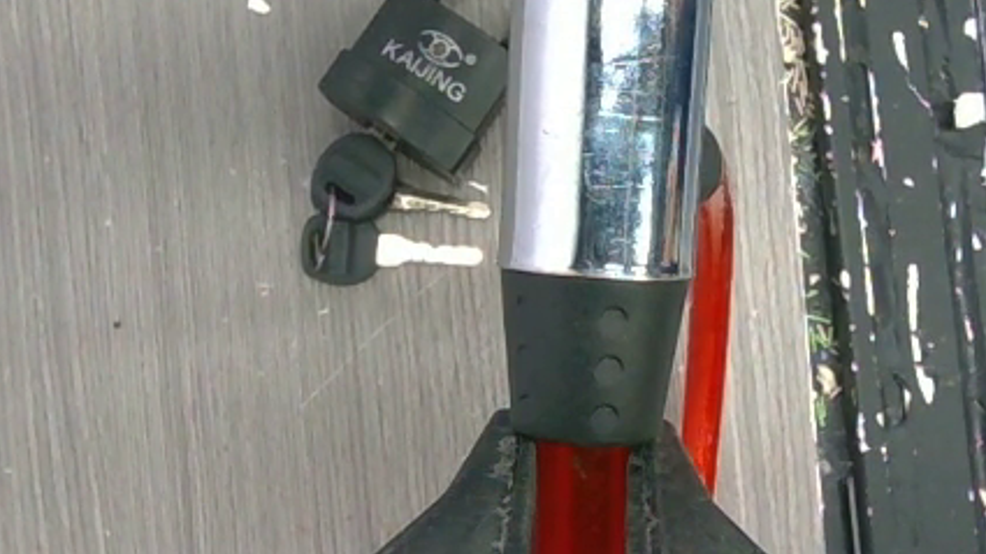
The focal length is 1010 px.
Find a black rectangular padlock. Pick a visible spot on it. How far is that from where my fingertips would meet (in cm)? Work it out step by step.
Where the fingertips would meet: at (569, 444), depth ≈ 14.9 cm
Black rectangular padlock: at (411, 84), depth ≈ 33.8 cm
Ahead = object depth - fingertip depth = 33.8 - 14.9 = 18.9 cm
Right of the fingertips ≈ -5.6 cm
Down from the fingertips ≈ -9.8 cm
Straight-line distance = √(ahead² + right² + down²) = √(18.9² + (-5.6)² + (-9.8)²) = 22.0 cm
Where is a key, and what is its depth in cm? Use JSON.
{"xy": [358, 184], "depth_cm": 34.4}
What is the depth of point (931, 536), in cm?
35.9
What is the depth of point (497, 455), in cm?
12.3
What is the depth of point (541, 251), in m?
0.118
